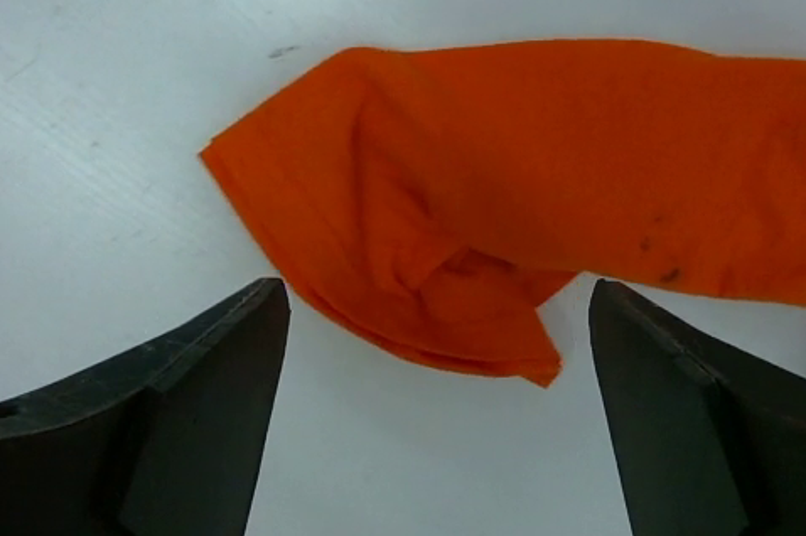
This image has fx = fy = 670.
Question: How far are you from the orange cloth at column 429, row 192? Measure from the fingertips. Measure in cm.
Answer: 13.7

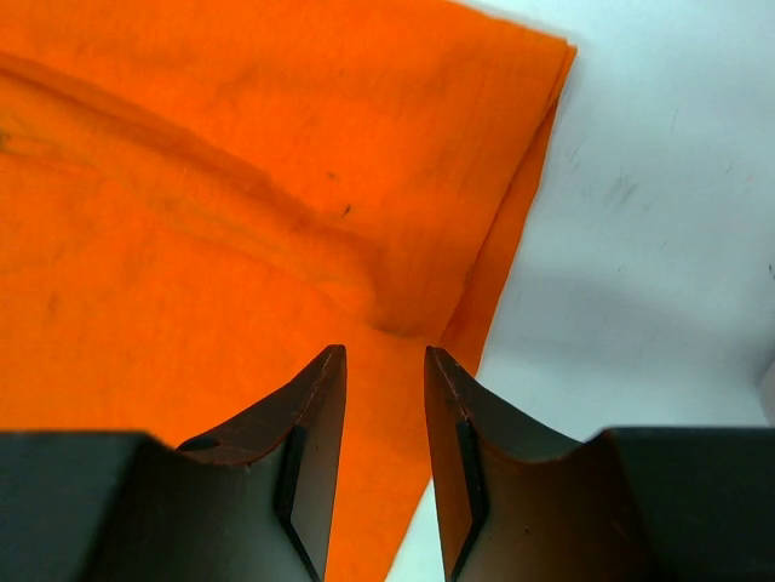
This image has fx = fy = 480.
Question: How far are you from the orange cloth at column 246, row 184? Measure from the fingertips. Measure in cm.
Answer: 8.1

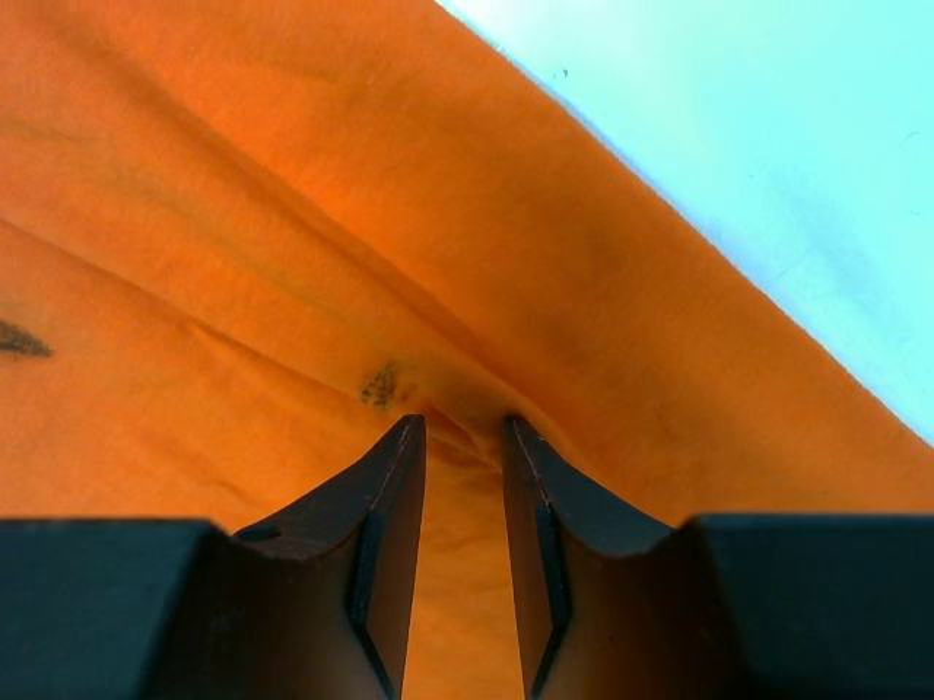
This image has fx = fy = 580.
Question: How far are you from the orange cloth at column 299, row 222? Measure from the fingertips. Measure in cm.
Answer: 6.5

